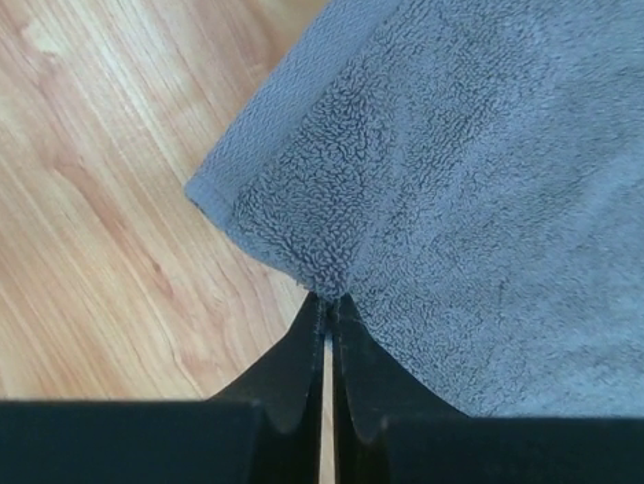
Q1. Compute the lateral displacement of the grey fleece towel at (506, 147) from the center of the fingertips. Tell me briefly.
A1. About 6.0 centimetres right, I think.

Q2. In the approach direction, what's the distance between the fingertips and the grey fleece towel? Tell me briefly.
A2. Estimated 6.0 centimetres.

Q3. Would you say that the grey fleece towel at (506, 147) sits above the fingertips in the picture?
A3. Yes.

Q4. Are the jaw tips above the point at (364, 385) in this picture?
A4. Yes.

